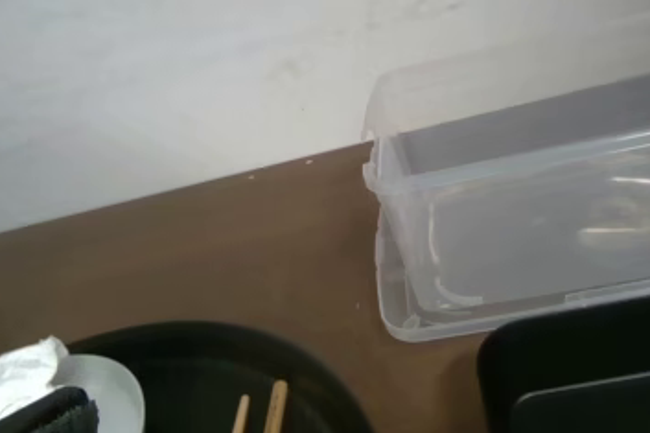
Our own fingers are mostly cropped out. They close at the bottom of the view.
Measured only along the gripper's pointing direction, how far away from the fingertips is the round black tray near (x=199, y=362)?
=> 0.231 m
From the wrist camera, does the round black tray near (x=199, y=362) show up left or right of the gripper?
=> left
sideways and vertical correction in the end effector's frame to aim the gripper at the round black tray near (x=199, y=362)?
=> left 0.114 m, down 0.179 m
